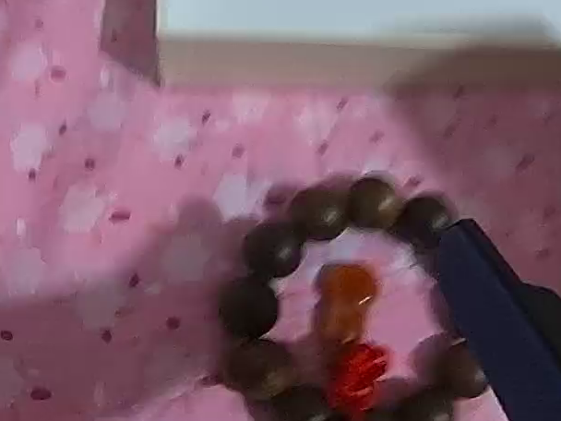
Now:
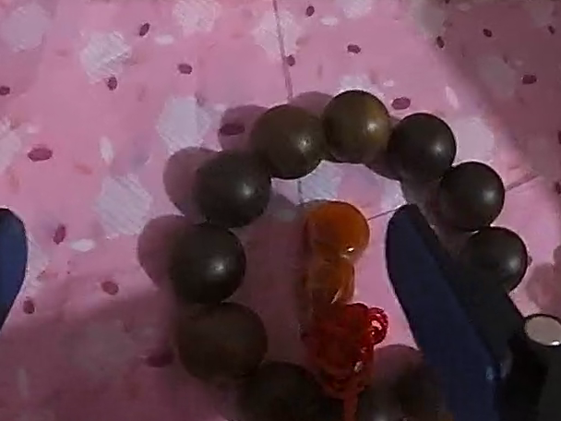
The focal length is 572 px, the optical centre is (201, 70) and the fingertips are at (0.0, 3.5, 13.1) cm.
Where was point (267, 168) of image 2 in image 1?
[301, 234]
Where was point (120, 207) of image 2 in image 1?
[183, 260]
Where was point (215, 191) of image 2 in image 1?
[259, 251]
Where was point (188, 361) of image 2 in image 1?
[233, 382]
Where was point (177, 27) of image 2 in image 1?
[233, 115]
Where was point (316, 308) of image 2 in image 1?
[333, 345]
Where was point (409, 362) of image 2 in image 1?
[405, 391]
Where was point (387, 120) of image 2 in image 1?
[398, 200]
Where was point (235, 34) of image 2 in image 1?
[280, 123]
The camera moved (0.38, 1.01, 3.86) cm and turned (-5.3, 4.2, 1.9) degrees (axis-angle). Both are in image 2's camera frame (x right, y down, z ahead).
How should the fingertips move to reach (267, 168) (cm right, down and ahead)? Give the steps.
Same point in image 1: (301, 234)
Lens distortion: small
Corrected for the turn = (301, 234) rotated by (5.3, -4.2, -1.9) degrees = (261, 174)
Disparity in x = 261 - 267 = -6 px, too small to triangulate
Depth ~ 14.0 cm
Right of the camera = (x - centre x) * depth / focal length = (267 - 201) * 14.0 / 572 = 1.6 cm
Down from the camera = (y - centre y) * depth / focal length = (168 - 70) * 14.0 / 572 = 2.4 cm
Offset = (right, down, depth) - fingertips = (1.6, 2.4, 14.0) - (0.0, 3.5, 13.1) = (1.6, -1.1, 0.9) cm
Between the fingers? maybe
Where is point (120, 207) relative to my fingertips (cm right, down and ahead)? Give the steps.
Same point in image 1: (183, 260)
Lens distortion: too large to triangulate
Depth ~ 14.1 cm
Right of the camera ~ -2.1 cm
Down from the camera ~ 3.5 cm
Offset = (right, down, depth) - fingertips = (-2.1, 3.5, 14.1) - (0.0, 3.5, 13.1) = (-2.1, 0.0, 1.0) cm
Between the fingers? maybe
